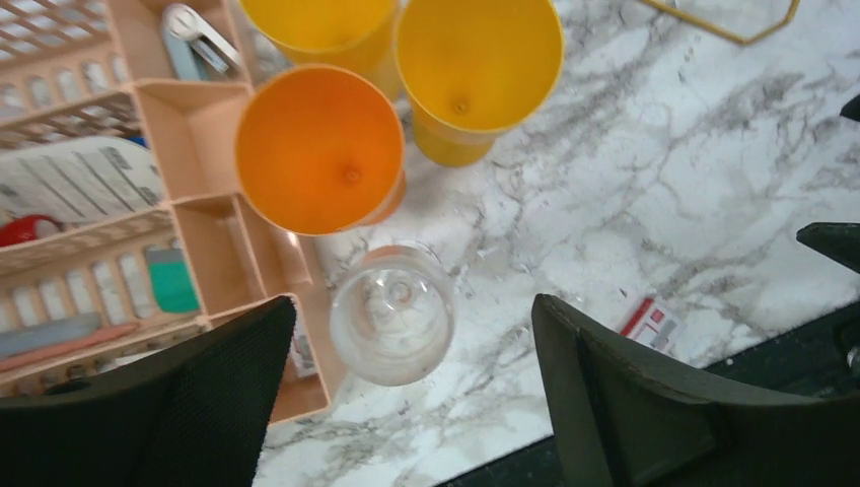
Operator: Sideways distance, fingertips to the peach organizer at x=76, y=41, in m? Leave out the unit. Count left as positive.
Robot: 0.277
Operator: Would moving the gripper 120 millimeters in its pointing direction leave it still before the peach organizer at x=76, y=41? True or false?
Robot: True
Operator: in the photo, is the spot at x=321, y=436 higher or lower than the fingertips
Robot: Lower
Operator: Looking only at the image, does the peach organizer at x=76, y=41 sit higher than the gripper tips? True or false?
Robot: True
